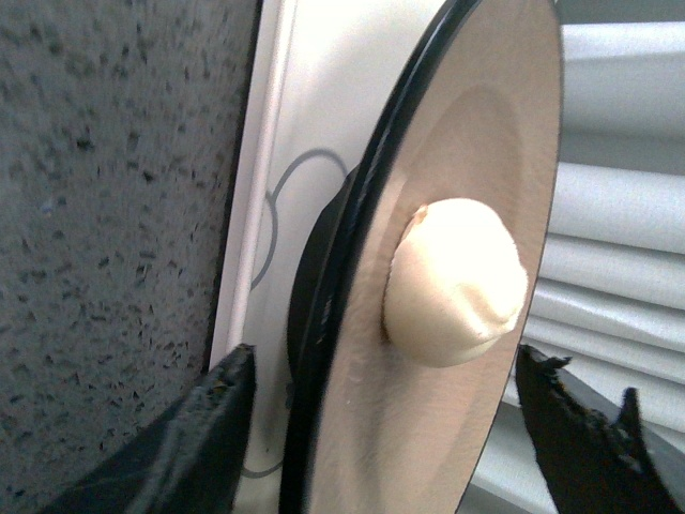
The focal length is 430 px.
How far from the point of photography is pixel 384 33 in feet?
0.51

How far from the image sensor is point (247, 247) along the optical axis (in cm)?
10.4

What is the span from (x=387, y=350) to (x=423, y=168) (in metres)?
0.07

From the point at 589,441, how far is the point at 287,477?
53mm

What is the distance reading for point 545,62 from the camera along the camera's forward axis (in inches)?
6.18

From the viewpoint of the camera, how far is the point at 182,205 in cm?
10.0

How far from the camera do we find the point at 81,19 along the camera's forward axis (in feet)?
0.24

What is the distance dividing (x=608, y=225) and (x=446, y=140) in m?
0.24

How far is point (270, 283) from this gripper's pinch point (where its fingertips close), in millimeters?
41

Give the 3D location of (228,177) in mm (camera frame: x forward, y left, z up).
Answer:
(110, 29, 22)

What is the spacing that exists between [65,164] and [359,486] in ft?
0.44

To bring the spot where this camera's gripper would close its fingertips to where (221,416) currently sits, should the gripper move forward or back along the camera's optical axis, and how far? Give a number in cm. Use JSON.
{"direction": "back", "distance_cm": 2.5}

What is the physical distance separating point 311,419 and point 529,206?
0.18 meters

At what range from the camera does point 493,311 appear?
0.416ft

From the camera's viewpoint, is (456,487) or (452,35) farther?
(456,487)

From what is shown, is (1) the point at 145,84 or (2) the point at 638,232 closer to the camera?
(1) the point at 145,84

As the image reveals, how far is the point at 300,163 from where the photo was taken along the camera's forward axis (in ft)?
0.41

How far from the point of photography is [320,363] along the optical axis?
0.226 ft

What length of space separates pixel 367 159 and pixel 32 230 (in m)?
0.06

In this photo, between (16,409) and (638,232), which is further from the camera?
(638,232)

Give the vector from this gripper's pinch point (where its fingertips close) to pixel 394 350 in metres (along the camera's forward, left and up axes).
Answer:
(0.059, -0.011, -0.011)

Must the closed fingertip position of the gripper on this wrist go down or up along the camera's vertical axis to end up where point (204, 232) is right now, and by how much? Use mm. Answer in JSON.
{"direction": "up", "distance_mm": 30}

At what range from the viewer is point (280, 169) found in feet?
0.39

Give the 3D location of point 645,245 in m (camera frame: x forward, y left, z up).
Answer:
(0.307, -0.220, 0.012)

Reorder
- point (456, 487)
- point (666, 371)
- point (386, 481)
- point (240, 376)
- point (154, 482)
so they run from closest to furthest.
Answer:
point (154, 482)
point (240, 376)
point (386, 481)
point (456, 487)
point (666, 371)

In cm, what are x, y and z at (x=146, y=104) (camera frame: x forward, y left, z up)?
(8.7, 4.1, 3.3)

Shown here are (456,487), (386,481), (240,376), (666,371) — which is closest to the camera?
(240,376)
